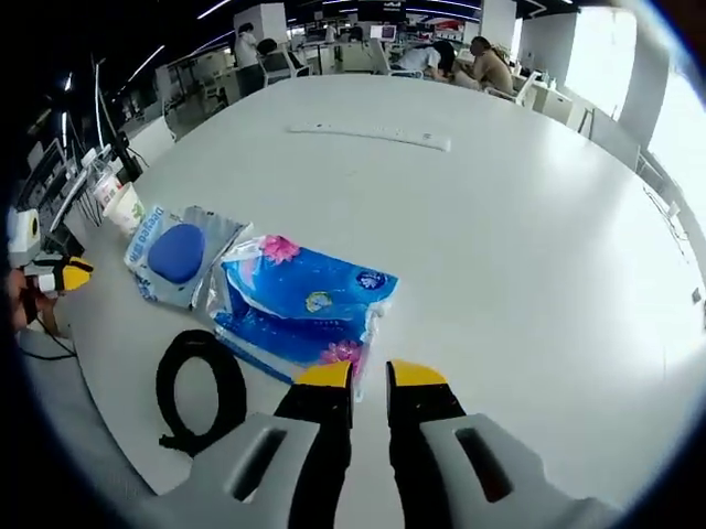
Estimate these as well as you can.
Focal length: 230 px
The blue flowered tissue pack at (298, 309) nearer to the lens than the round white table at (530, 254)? yes
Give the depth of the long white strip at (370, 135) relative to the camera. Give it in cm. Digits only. 34.7
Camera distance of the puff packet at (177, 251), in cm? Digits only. 20.4
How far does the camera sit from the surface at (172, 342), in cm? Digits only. 15.1
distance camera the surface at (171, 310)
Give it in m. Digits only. 0.173
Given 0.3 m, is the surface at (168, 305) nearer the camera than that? yes
